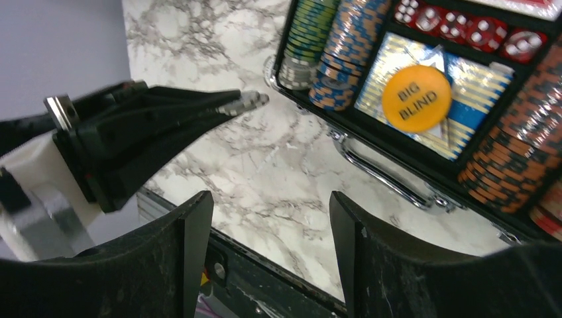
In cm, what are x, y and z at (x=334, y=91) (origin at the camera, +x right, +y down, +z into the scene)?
(4.4, -5.9, 24.7)

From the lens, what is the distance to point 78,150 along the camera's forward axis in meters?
0.166

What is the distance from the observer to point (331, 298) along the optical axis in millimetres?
358

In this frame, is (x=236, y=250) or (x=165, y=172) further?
(x=165, y=172)

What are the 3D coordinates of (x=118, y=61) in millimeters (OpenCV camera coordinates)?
(-380, -231, 663)

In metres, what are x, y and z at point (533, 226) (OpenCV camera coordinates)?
(0.153, 0.040, 0.173)

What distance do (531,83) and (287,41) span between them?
187 mm

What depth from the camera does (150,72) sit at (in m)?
0.574

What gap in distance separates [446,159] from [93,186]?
0.240 metres

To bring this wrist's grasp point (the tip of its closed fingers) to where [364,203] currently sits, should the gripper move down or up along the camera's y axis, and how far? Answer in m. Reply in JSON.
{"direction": "down", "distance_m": 0.026}

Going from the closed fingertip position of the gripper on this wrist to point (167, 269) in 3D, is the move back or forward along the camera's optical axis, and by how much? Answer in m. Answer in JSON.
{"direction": "back", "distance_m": 0.061}

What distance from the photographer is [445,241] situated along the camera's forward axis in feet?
0.815

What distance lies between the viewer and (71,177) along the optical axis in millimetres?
169

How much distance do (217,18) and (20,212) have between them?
1.177 feet

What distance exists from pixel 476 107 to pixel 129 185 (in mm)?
234

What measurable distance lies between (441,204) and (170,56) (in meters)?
0.486

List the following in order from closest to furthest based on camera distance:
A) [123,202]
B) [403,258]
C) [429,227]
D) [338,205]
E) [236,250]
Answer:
1. [403,258]
2. [338,205]
3. [123,202]
4. [429,227]
5. [236,250]

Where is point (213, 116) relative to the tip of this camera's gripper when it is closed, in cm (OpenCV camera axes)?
(-5.1, -5.4, 8.2)

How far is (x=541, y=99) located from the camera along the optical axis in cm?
15.7

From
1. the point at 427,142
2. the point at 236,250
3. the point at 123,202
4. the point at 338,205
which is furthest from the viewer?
the point at 236,250

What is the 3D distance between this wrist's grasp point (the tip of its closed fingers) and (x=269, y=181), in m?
0.242

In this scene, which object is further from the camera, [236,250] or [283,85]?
[236,250]

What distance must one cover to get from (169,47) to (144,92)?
0.328 m

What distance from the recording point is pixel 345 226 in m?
0.111

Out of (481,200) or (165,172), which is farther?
(165,172)

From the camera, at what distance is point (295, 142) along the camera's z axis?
0.346m

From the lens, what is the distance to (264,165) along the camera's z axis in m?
0.391
